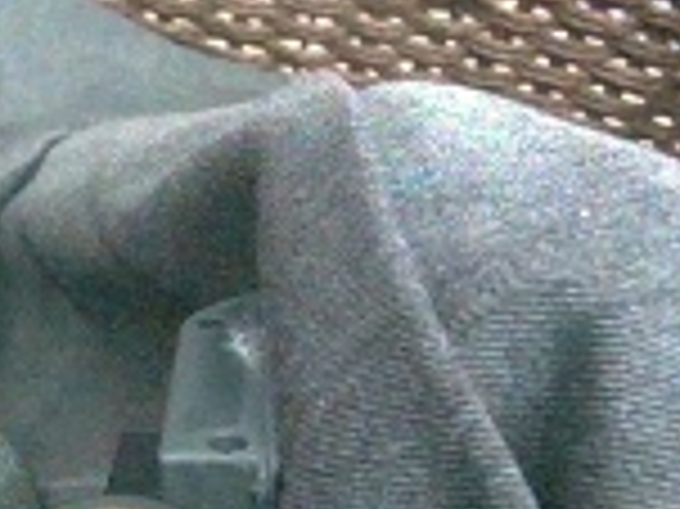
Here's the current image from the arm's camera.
Of point <421, 434> and point <385, 60>, the one sitting further away is point <385, 60>.
The camera is separated from point <601, 96> by 12.8 inches.
The direct distance between point <668, 51> and point <592, 38> works out to 0.9 inches.
